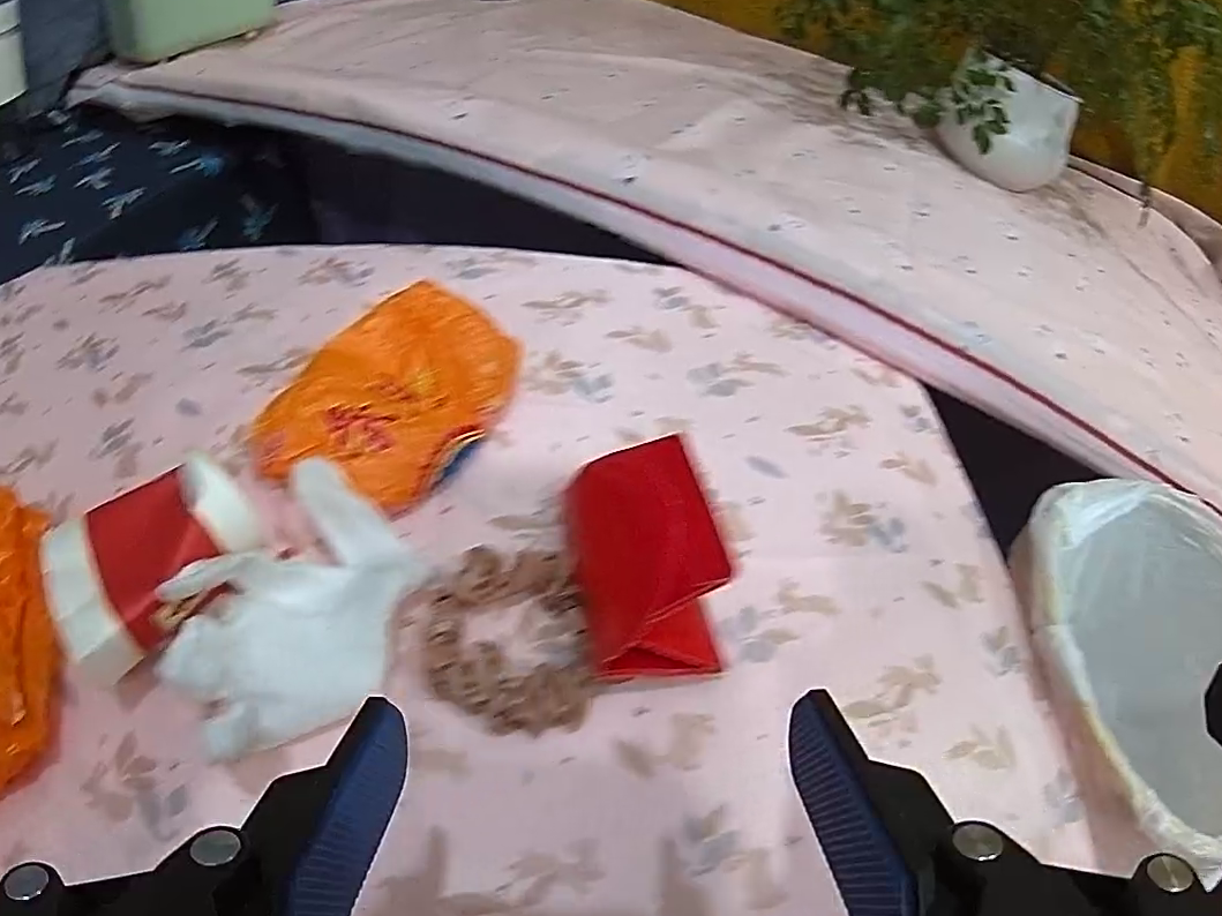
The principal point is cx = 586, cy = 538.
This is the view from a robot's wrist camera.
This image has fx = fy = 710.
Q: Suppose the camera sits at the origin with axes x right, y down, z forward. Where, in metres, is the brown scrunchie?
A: (-0.041, 0.054, 0.237)
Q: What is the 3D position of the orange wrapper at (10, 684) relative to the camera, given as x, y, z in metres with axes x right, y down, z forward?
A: (-0.211, 0.061, 0.188)
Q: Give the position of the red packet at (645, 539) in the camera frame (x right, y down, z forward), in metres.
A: (0.018, 0.008, 0.245)
